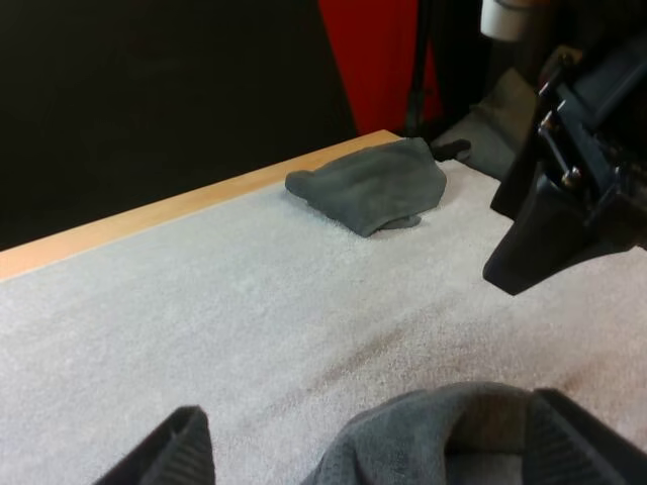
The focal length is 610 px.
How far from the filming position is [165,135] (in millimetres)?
739

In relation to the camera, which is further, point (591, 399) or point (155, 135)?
point (155, 135)

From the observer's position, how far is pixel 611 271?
513 mm

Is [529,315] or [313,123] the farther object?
[313,123]

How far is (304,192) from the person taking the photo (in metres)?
0.56

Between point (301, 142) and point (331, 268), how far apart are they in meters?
0.40

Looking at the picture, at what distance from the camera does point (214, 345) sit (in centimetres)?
43.6

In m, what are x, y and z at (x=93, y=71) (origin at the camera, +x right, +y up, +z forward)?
(-0.254, 0.190, 0.652)

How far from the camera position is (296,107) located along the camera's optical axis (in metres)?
0.84

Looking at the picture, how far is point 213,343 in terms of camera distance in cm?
43.7

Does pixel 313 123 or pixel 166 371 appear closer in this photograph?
pixel 166 371

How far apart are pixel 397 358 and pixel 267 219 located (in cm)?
20.0

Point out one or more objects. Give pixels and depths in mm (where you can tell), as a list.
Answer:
- far-corner towel (369, 184): 547 mm
- folded towel (455, 429)

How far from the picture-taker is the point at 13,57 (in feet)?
1.97

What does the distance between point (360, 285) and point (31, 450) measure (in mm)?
253

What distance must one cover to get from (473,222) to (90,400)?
35.5 centimetres

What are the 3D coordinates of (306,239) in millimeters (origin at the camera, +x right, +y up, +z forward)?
(-25, 11, 541)

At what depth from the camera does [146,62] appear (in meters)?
0.68
